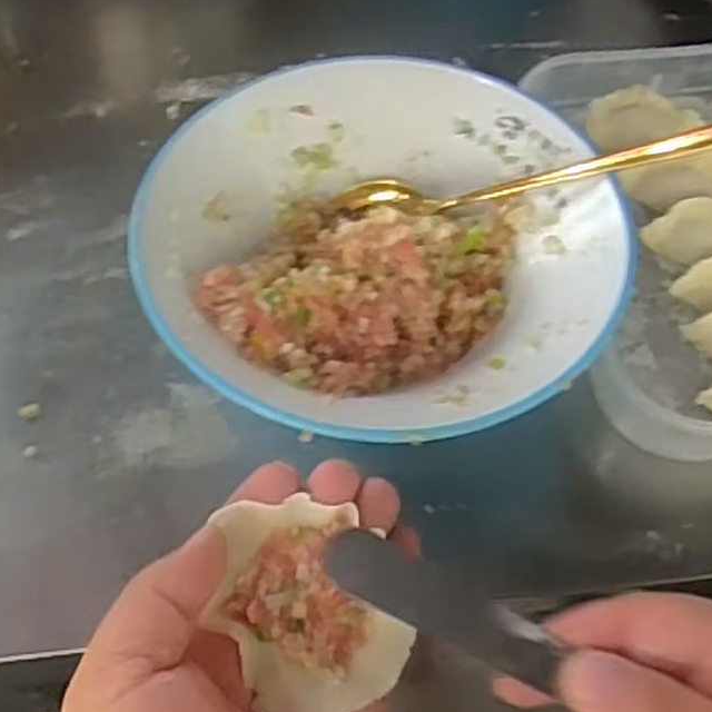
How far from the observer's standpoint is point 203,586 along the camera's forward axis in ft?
0.874

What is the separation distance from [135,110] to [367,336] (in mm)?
221

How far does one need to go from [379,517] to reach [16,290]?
22.7cm

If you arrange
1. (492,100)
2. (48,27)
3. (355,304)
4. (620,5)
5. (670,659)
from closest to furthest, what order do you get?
(670,659)
(355,304)
(492,100)
(48,27)
(620,5)

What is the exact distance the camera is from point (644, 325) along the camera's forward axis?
0.396 meters

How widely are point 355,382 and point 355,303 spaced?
36 millimetres

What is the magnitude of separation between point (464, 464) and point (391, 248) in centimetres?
9.4

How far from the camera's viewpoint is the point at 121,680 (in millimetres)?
237

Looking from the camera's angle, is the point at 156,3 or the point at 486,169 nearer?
the point at 486,169

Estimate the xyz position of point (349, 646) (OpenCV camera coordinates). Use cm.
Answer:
(-0.2, 9.6, 28.2)

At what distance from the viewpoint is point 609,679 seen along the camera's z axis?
0.780 feet

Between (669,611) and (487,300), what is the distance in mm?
166

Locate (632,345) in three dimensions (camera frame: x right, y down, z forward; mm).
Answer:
(127, -5, 391)

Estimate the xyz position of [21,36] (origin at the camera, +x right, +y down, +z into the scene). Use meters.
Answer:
(-0.222, -0.213, 0.580)

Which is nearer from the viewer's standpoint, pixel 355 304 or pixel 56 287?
pixel 355 304

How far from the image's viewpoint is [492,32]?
0.710m

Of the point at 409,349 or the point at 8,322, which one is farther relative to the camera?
the point at 8,322

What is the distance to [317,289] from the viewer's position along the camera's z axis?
13.54 inches

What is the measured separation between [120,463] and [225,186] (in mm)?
128

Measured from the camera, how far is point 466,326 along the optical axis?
364 mm

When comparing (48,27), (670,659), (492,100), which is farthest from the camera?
(48,27)

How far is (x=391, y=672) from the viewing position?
0.912 feet

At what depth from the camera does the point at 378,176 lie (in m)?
0.414
